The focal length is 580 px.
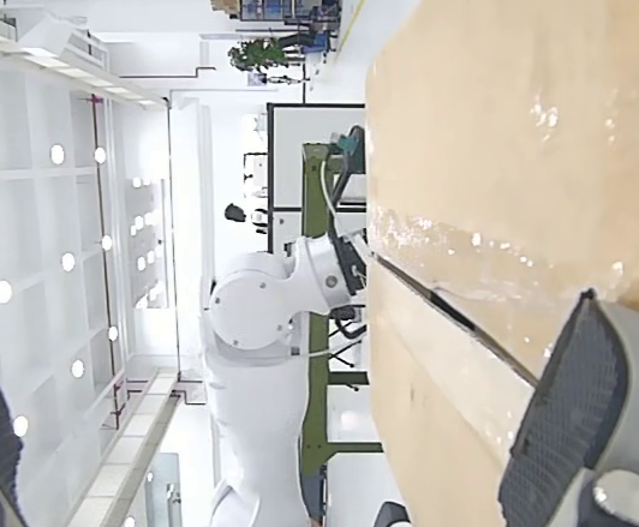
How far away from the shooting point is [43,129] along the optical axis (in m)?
6.604

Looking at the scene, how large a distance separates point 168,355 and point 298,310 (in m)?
7.297

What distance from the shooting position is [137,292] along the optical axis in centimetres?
743.5

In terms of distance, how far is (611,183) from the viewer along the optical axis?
0.309 ft

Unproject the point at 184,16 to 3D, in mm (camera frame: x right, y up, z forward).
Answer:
(-1428, 2558, 6023)

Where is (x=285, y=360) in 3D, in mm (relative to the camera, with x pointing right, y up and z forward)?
(-38, -95, 559)

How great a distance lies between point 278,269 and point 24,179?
21.615 feet

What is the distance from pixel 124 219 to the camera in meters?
7.405

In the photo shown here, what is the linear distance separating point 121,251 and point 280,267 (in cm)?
734.9

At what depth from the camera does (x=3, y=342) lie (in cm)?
577.0

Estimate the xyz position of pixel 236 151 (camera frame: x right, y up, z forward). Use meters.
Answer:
(-1.039, 1.334, 6.920)

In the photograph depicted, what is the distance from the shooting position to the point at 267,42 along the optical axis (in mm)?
6451

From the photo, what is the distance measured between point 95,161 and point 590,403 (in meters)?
8.085

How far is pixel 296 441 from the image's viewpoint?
1.994ft

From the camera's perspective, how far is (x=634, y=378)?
78 mm

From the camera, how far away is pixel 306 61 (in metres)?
6.459
